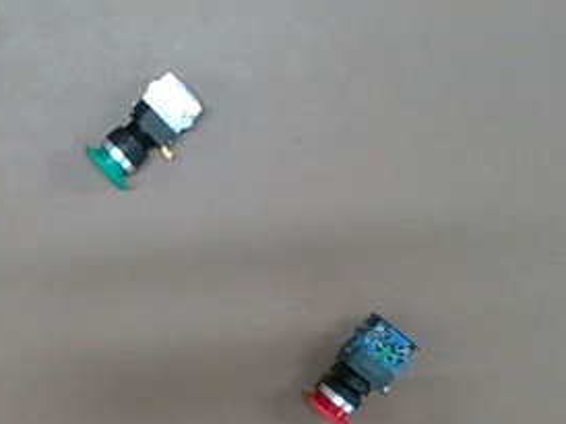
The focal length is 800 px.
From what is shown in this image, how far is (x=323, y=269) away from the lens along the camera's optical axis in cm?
57.1

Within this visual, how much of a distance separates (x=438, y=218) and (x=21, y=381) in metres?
0.316

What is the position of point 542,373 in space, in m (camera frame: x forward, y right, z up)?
(0.602, 0.182, -0.116)

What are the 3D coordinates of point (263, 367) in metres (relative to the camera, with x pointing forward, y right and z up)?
(0.573, -0.014, -0.111)

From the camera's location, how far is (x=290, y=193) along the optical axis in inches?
22.11

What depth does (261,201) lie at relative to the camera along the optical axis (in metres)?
0.560

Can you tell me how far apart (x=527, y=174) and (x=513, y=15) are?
106mm

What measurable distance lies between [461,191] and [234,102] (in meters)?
0.167

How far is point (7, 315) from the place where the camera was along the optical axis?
0.544 meters

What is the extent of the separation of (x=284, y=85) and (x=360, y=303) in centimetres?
16.0

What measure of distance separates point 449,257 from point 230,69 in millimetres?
200

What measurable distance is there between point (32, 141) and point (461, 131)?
29.2cm

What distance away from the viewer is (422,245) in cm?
57.9

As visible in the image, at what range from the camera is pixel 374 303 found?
0.579 metres

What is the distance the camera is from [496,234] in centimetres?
58.5

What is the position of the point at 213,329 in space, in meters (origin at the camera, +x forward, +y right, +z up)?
(0.565, -0.049, -0.084)

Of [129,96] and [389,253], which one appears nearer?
[129,96]

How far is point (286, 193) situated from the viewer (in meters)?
0.561

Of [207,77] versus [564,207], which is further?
[564,207]

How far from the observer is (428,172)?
0.574 metres
